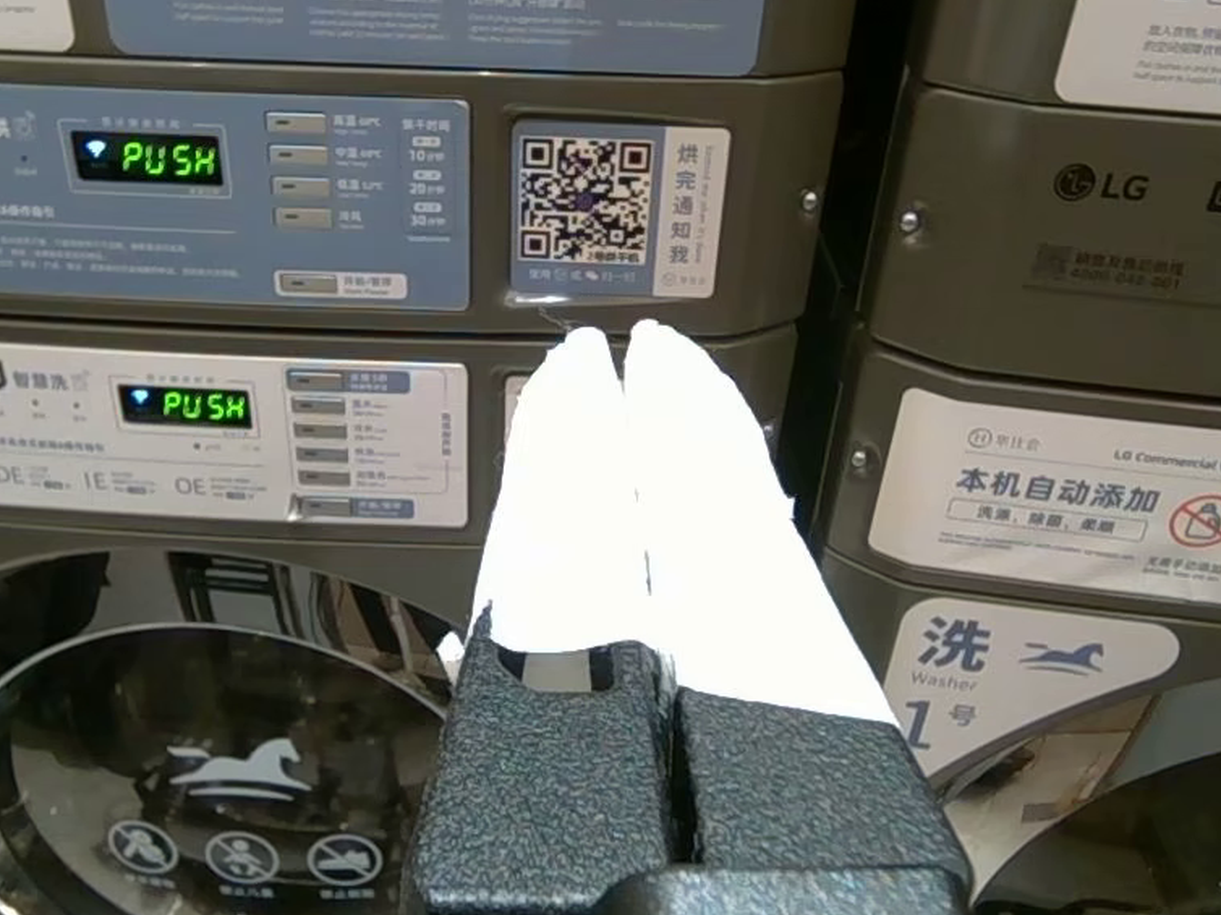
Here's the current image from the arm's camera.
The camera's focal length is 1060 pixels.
<question>Hit the washer located at <94, 541> from its left side, as seen in the image: would it move toward the picture's middle?</question>
<answer>yes</answer>
<question>After a top-bottom mirror of this image, would the washer located at <94, 541> sit in the right or left half?</question>
<answer>left</answer>
